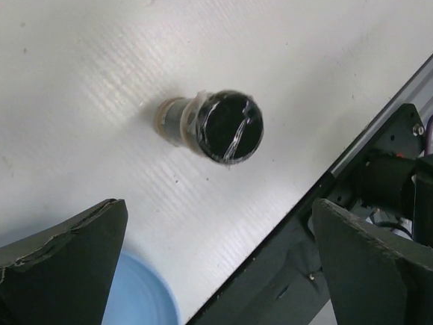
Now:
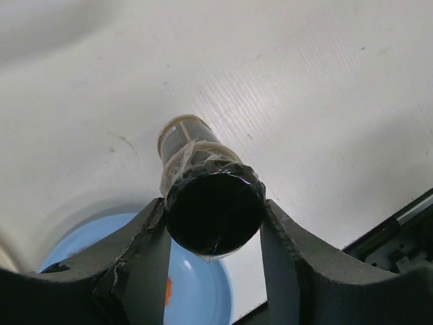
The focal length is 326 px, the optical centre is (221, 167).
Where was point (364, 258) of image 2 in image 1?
[306, 221]
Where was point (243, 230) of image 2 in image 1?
moved
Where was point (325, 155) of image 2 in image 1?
hidden
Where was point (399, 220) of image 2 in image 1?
[333, 173]
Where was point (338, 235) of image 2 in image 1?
[276, 206]
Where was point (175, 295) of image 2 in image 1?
[106, 321]
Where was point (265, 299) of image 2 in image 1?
[212, 291]
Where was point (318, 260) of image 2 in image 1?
on the gripper
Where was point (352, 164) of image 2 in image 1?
[283, 122]
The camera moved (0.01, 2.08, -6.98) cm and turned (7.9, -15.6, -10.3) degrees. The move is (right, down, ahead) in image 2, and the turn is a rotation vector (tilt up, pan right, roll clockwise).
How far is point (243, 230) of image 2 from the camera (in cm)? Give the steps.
In image 1: it moved, so can't triangulate
Estimated depth ≈ 13.1 cm
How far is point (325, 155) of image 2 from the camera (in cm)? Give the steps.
In image 1: hidden, so can't triangulate
Estimated depth ≈ 35.3 cm
